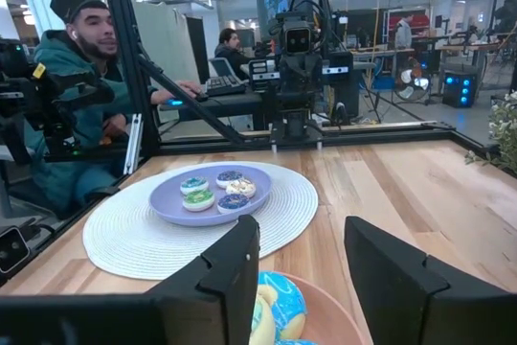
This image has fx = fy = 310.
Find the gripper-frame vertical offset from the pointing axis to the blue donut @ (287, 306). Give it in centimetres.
The up/down move of the end effector in its own frame that lines it up with the blue donut @ (287, 306) is 14 cm down.
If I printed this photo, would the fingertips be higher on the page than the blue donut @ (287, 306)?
Yes.
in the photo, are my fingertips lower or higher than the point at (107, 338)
The fingertips are higher in the photo.
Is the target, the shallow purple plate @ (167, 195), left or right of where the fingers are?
To bring the tool in line with the shallow purple plate, nudge it left.
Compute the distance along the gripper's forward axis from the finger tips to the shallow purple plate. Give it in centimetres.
In the gripper's forward direction, the gap from the tips to the shallow purple plate measures 37 cm.
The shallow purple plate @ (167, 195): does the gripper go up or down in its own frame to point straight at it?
In the tool frame, pointing straight at the shallow purple plate @ (167, 195) requires the gripper to move down.
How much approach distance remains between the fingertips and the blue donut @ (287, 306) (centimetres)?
Projected onto the approach axis, the distance from the fingertips to the blue donut @ (287, 306) comes to 11 cm.
